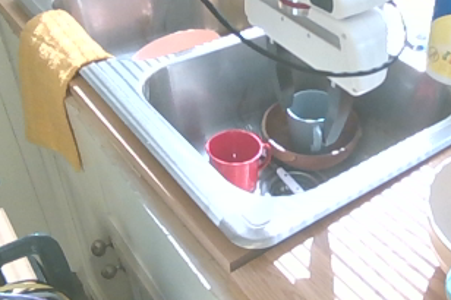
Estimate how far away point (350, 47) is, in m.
0.51
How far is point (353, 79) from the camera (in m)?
0.53
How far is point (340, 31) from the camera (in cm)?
51.0
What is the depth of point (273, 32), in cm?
62.7
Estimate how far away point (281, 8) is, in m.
0.60
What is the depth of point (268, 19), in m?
0.62
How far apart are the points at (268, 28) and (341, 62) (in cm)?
12.7
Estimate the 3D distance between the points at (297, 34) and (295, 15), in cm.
1.9
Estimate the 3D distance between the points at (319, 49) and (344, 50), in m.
0.04
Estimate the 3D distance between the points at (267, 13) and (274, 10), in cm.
1.7
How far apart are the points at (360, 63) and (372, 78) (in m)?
0.03
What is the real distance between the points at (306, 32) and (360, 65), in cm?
7.9
